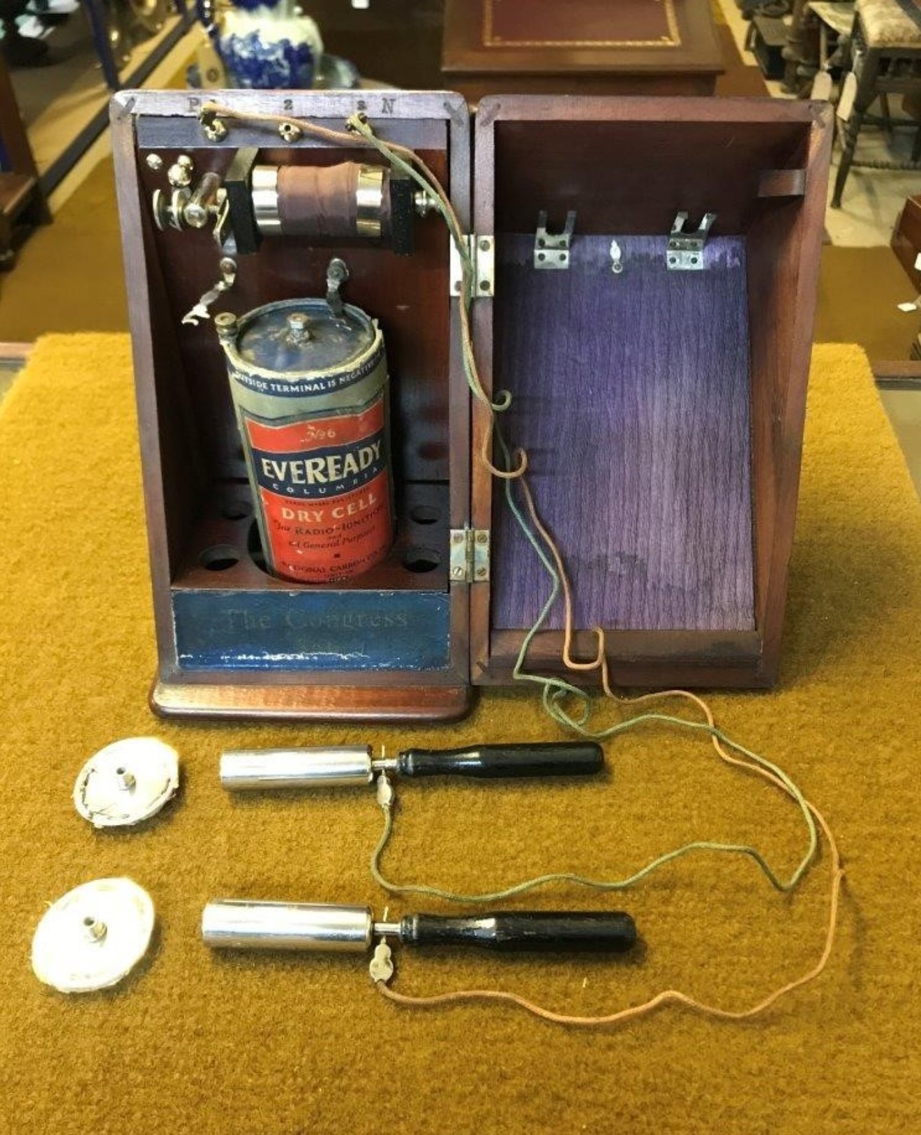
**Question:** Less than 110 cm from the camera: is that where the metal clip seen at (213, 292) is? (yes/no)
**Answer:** Yes.

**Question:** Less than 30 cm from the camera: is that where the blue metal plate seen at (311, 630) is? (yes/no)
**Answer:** No.

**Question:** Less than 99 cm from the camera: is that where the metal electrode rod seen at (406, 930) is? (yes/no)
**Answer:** Yes.

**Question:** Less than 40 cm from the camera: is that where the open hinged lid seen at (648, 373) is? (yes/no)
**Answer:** No.

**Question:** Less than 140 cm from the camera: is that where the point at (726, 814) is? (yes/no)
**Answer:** Yes.

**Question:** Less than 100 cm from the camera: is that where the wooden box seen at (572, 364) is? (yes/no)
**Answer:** Yes.

